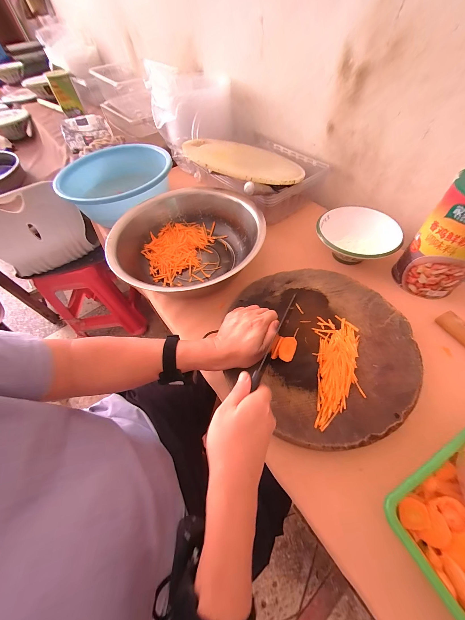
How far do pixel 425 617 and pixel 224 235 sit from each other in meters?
0.76

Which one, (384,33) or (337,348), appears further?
(384,33)

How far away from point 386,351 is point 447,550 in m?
0.26

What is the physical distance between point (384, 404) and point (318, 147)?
70.5 cm

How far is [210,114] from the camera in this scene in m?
0.75

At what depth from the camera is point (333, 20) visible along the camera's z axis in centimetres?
56.8

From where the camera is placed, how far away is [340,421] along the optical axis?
35.4cm

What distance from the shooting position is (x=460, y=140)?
1.477 feet

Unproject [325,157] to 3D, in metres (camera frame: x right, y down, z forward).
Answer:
(0.276, -0.450, 0.673)

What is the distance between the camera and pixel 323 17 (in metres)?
0.57

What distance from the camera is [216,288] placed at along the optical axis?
21.61 inches

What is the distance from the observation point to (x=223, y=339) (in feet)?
1.29

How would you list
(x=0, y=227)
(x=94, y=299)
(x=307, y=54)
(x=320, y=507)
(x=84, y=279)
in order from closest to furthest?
(x=320, y=507), (x=307, y=54), (x=0, y=227), (x=84, y=279), (x=94, y=299)

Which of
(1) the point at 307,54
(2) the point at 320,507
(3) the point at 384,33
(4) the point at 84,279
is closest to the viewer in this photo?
(2) the point at 320,507

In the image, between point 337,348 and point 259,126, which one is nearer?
point 337,348

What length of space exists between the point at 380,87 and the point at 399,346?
568 mm

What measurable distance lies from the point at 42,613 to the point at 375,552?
1.293 feet

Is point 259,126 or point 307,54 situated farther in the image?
point 259,126

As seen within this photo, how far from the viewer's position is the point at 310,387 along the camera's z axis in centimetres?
38.7

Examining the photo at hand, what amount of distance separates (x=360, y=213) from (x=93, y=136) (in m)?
1.05

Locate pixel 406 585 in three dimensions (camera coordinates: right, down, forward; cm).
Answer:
(22.9, 36.2, 29.9)

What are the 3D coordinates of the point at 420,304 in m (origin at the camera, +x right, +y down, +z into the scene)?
(0.417, -0.010, 0.506)

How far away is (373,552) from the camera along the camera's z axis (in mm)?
324
